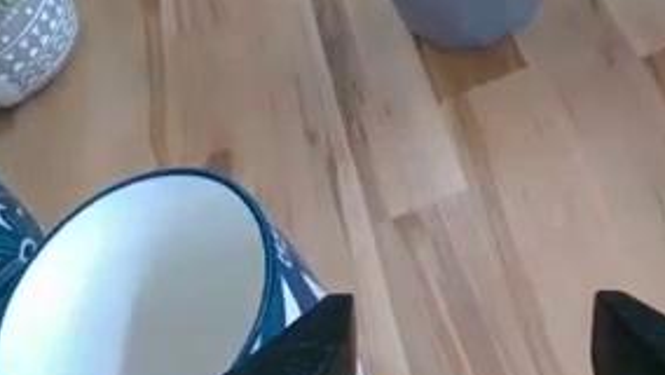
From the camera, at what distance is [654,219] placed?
0.27 metres

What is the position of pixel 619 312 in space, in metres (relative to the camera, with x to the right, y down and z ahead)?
(0.036, 0.016, 0.093)

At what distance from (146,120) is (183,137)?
3.0 centimetres

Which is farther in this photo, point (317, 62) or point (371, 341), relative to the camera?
point (317, 62)

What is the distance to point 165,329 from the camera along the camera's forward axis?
0.23 metres

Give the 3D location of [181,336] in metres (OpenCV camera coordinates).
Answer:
(-0.043, 0.043, 0.226)

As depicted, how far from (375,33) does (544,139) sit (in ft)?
0.36

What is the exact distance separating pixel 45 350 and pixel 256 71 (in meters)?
0.21

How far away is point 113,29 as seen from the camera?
46.3cm

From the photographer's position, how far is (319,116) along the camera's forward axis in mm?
365

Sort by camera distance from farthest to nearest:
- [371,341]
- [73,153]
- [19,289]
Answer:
[73,153] > [371,341] > [19,289]

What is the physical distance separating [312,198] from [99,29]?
206 mm

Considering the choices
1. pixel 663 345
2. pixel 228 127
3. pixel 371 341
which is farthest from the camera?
pixel 228 127

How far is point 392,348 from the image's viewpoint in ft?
0.94

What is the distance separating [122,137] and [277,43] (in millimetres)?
94

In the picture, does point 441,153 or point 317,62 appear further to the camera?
point 317,62

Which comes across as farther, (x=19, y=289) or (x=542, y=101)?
(x=542, y=101)

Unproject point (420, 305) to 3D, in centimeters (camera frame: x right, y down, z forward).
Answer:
(3.5, 4.6, 29.2)

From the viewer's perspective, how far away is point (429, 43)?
1.188 feet

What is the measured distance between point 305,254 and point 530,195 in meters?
0.10

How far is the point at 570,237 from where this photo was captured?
283 mm

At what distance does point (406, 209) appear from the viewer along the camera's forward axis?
31.9 cm

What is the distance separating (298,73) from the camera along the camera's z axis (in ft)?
1.27
